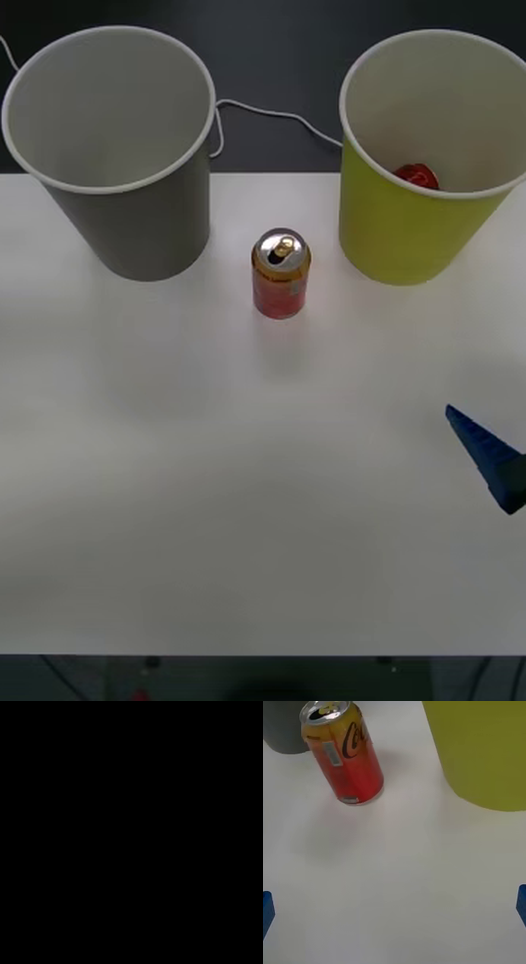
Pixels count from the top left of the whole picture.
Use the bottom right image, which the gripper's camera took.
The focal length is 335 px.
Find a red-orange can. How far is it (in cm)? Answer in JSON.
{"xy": [342, 749], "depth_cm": 33.8}
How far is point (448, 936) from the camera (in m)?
0.28
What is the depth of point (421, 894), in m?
0.32
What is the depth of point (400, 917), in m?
0.30
